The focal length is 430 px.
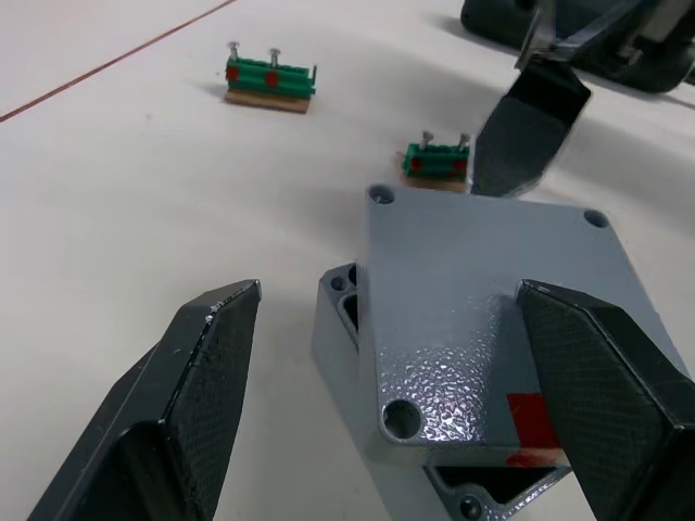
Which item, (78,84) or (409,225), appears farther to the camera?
(78,84)

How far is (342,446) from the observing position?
0.13 meters

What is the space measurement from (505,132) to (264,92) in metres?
0.14

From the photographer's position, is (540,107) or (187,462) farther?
(540,107)

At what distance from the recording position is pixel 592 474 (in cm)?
6.8

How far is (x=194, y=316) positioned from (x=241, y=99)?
0.603 feet

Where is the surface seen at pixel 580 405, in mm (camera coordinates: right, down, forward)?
(39, 25, 72)

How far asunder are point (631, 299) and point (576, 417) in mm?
48

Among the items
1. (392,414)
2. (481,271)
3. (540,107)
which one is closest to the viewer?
(392,414)

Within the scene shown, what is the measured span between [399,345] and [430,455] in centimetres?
2.1

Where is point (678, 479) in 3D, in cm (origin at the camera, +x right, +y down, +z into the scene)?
(4.3, 2.9, 5.5)

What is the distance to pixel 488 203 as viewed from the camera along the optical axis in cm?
11.7

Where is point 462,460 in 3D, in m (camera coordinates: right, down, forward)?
(0.024, 0.042, 0.087)

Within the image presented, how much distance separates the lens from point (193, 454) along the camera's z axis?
60mm

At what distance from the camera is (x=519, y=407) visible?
0.08 m

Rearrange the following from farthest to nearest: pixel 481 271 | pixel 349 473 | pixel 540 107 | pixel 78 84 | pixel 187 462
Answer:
pixel 78 84 → pixel 540 107 → pixel 349 473 → pixel 481 271 → pixel 187 462

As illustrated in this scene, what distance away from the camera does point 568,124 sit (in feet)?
0.50

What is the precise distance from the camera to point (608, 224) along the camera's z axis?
12.1 centimetres

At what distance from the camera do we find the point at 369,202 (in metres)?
0.11

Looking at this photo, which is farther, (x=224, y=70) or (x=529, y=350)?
(x=224, y=70)

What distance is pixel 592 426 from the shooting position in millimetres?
68

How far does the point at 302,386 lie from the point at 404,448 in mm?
67
